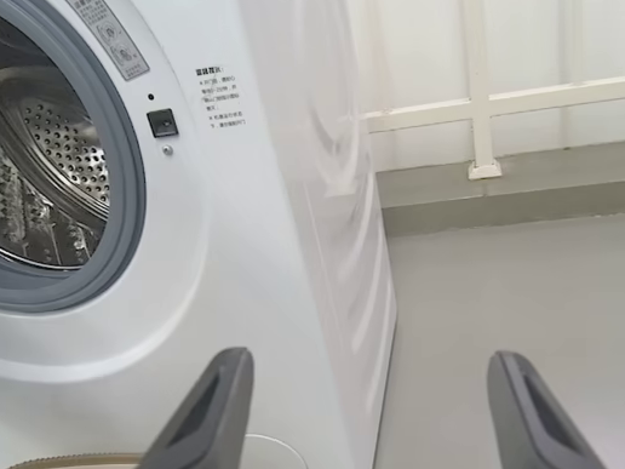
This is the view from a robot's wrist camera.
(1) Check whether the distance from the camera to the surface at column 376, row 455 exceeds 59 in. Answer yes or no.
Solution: no
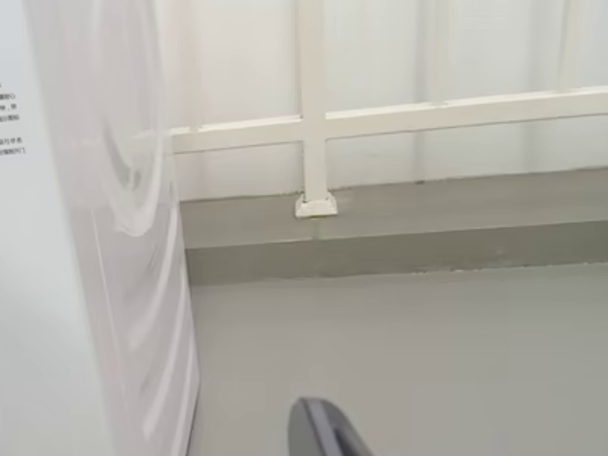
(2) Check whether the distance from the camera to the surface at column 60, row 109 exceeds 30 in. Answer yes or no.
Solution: no
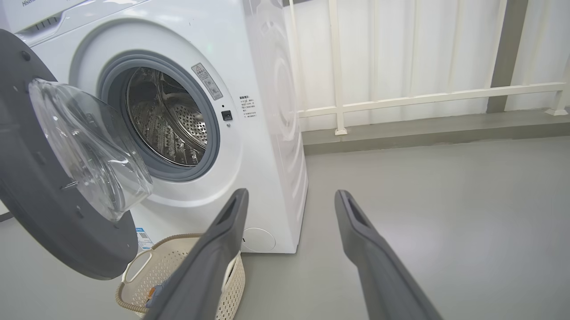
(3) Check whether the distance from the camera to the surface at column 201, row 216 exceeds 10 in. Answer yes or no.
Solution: yes
